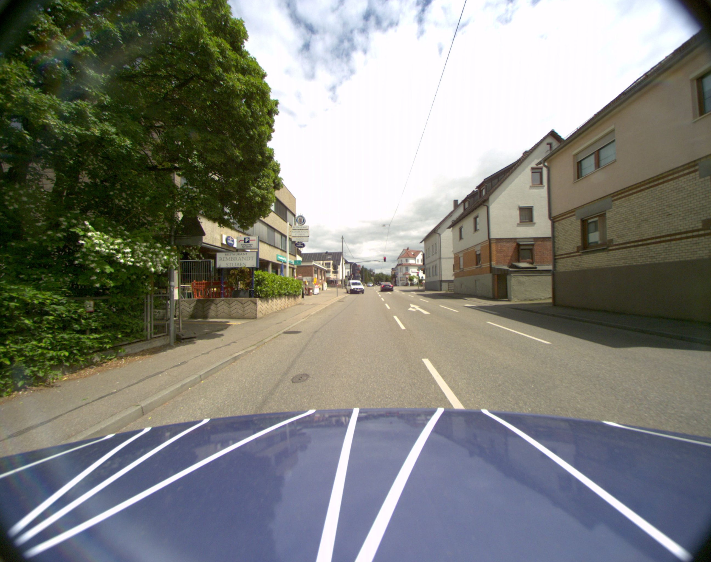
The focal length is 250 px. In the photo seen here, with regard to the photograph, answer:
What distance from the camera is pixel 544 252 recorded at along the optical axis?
18749mm

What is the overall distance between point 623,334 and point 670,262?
3.09m

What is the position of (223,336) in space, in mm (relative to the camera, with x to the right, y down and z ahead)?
(-4059, 1606, 7573)

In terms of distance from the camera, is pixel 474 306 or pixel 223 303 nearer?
pixel 223 303

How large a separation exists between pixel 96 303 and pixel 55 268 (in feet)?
2.96

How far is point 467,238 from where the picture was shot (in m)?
23.9

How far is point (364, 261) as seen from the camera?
48.9m

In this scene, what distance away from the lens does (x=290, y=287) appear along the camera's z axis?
14232 mm

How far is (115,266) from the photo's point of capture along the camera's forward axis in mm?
4591

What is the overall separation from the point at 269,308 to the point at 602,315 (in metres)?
13.5

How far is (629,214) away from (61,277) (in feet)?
51.5

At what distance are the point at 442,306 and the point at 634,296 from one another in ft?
25.0

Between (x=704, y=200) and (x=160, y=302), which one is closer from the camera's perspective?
(x=160, y=302)

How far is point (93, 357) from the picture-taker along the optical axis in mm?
4054

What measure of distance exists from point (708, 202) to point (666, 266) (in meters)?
1.91

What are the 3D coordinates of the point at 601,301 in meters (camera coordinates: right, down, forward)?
(9.74, 0.69, 9.96)

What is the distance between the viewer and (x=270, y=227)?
21358mm

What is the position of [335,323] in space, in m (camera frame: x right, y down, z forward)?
(-0.87, 1.58, 9.94)

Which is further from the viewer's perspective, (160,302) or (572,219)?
(572,219)

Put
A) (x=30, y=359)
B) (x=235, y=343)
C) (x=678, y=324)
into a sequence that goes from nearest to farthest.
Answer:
(x=30, y=359), (x=235, y=343), (x=678, y=324)

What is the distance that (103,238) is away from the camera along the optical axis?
4.40 metres

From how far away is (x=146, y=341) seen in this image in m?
5.34

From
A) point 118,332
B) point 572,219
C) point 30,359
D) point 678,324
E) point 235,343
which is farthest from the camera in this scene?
point 572,219
